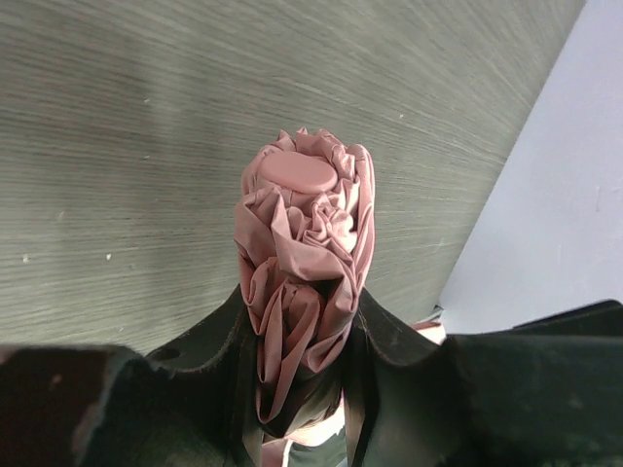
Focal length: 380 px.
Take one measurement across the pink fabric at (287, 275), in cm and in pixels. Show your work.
True size ≈ 3.5 cm
Edge pixels: (240, 275), (366, 275)
Apparent size = 366 - 240 = 126 px
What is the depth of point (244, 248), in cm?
10.3
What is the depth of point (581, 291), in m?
0.587
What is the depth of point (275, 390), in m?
0.097
